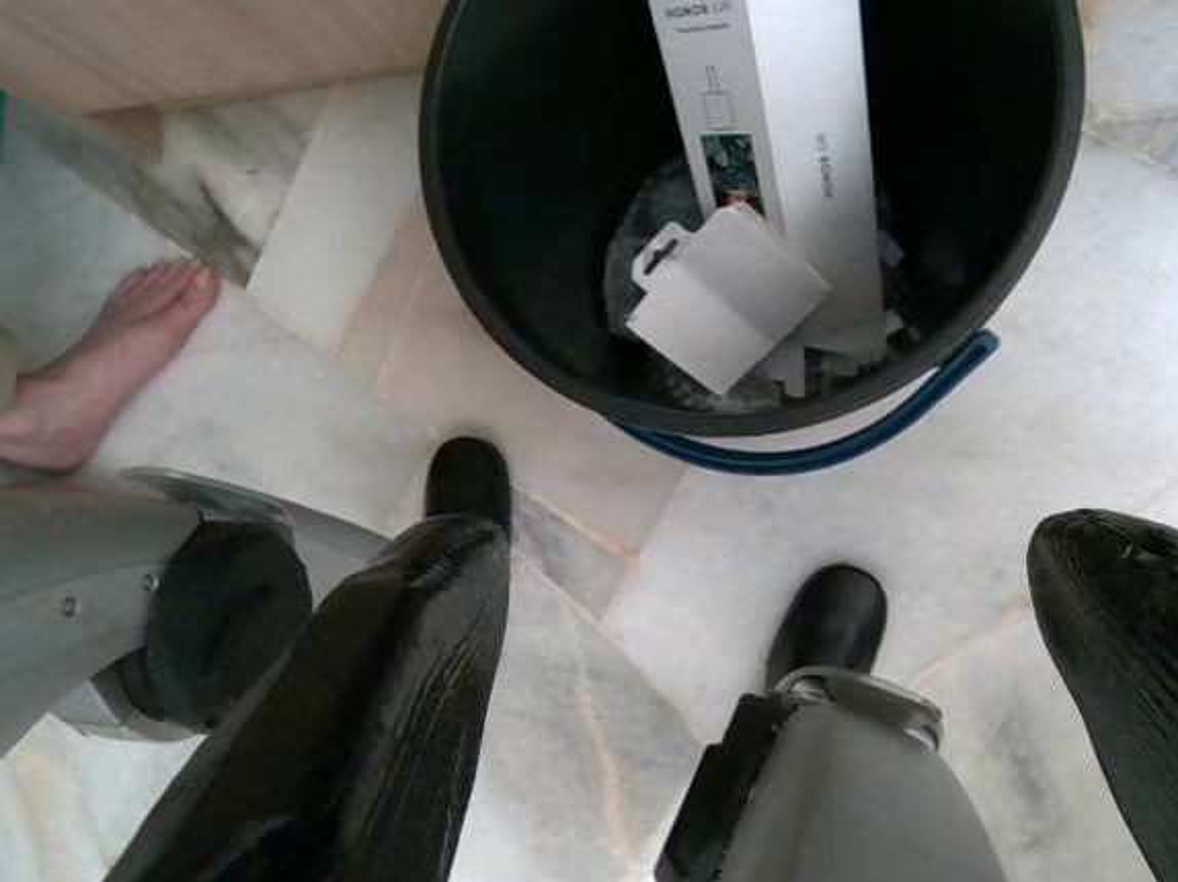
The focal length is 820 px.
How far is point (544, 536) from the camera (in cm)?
67.5
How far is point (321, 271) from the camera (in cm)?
71.8
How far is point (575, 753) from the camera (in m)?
0.670
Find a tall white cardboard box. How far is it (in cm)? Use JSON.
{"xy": [764, 72], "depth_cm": 42.6}
